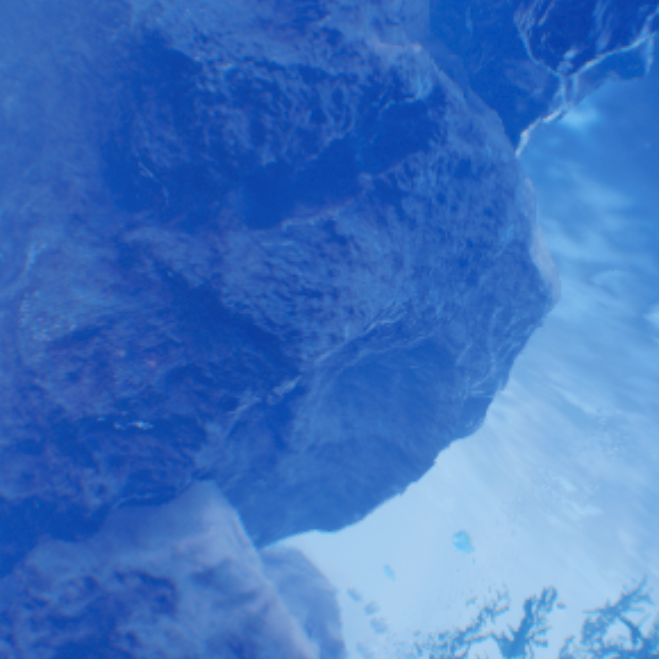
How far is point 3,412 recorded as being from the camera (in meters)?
9.45

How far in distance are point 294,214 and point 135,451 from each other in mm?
3574

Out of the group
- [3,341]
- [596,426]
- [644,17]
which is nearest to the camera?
[644,17]

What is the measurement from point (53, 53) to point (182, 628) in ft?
23.0

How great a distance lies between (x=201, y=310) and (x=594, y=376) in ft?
50.7

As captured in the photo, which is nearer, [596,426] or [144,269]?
[144,269]

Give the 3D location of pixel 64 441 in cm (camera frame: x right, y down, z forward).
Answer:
(-296, 132, 921)

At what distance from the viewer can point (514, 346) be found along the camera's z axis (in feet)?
40.4

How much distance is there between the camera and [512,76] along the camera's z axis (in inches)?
405

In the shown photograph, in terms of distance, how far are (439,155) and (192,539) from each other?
591 centimetres

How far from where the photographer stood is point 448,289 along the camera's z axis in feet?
35.8

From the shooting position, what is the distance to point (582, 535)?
1376 inches

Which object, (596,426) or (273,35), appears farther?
(596,426)

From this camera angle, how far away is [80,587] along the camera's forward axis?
9.03m

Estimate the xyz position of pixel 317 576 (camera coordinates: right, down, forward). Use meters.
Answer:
(-0.11, 4.29, 12.85)

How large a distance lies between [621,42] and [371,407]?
6.60 meters

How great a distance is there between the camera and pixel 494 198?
10.6 m

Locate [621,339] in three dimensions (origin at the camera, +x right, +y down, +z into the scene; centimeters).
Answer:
(783, 27, 1827)

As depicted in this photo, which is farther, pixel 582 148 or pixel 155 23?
pixel 582 148

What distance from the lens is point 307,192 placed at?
33.1ft

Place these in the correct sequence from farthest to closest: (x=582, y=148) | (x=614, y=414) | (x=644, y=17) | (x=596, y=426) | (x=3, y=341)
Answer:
(x=596, y=426) → (x=614, y=414) → (x=582, y=148) → (x=3, y=341) → (x=644, y=17)

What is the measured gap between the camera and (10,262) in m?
9.97

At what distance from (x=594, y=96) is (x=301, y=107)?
663 centimetres
